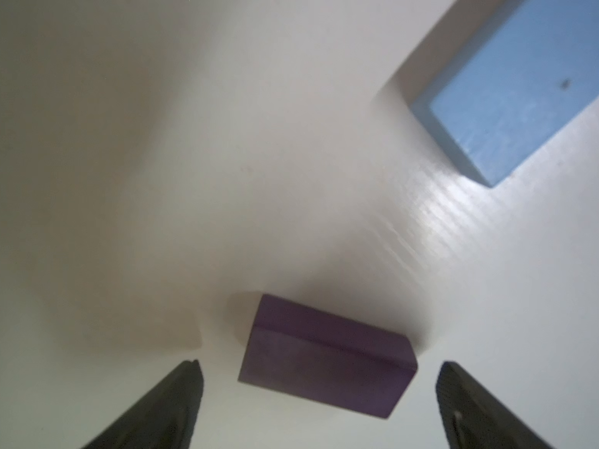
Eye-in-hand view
Operator: Work out which of the purple block at (316, 355) and the light blue block at (547, 55) is closer to the camera.
Robot: light blue block
Operator: Measure the purple block at (316, 355) for me, longest side. (in centimetres)
Robot: 5.9
Operator: How much distance lies between the purple block at (316, 355) and the light blue block at (547, 55), point to point, in centimetres?
Robot: 9.8
Operator: Can the hand, opened 7 centimeters, get around the purple block at (316, 355)?
Robot: Yes.
